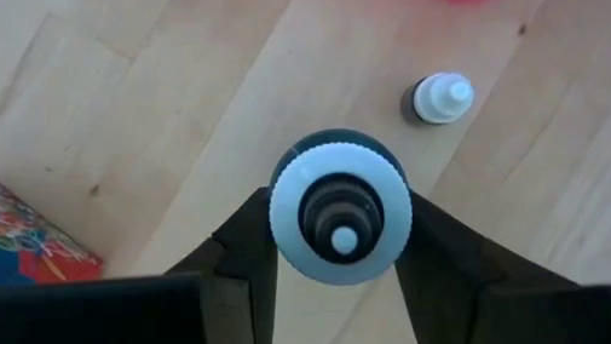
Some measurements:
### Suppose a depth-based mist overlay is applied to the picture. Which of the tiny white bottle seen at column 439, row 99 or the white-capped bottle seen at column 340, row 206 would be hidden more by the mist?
The tiny white bottle

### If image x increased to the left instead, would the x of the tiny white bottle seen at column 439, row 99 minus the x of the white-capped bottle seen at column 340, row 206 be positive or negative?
Negative

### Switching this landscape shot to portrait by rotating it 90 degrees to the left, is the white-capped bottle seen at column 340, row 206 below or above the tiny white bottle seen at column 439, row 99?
Below

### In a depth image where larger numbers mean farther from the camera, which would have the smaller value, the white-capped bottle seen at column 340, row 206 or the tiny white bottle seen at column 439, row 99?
The white-capped bottle

